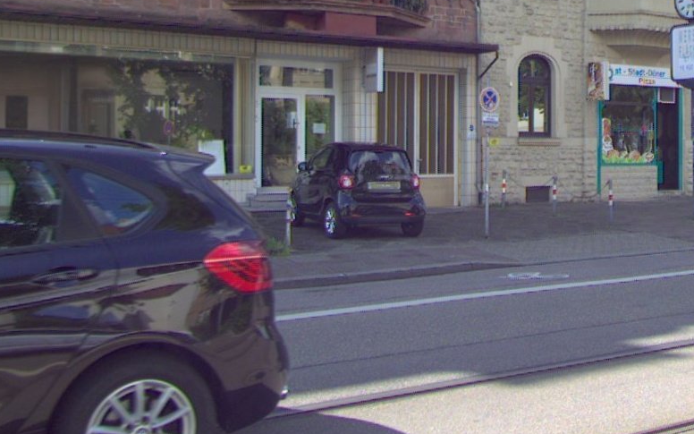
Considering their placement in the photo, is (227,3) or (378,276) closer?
(378,276)

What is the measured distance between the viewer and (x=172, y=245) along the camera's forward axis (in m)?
4.03

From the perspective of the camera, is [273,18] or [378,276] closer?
[378,276]

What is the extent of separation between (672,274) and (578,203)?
9482 millimetres

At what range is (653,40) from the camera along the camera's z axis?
22.5m

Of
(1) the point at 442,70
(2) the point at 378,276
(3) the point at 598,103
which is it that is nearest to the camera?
(2) the point at 378,276

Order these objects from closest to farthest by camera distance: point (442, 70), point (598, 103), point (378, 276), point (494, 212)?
point (378, 276) < point (494, 212) < point (442, 70) < point (598, 103)

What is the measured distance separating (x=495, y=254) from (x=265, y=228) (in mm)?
8935

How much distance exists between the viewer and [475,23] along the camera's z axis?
67.5 ft

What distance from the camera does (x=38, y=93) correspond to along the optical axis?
16.5m

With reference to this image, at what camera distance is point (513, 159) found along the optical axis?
69.7ft

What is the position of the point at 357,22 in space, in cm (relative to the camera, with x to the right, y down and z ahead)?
(23, -388, 1826)

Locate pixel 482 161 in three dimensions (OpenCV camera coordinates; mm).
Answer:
(3252, -1268, 20851)

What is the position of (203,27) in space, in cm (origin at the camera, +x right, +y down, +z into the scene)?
(-279, -361, 1774)

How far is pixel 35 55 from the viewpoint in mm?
19663

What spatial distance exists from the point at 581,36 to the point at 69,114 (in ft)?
40.8

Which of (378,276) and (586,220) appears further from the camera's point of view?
(586,220)

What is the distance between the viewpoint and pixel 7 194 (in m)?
4.18

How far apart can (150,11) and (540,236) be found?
8.05 meters

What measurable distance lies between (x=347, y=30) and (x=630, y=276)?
31.6ft

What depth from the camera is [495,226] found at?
1556 cm

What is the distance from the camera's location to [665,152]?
78.6ft

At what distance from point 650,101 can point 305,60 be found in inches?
435
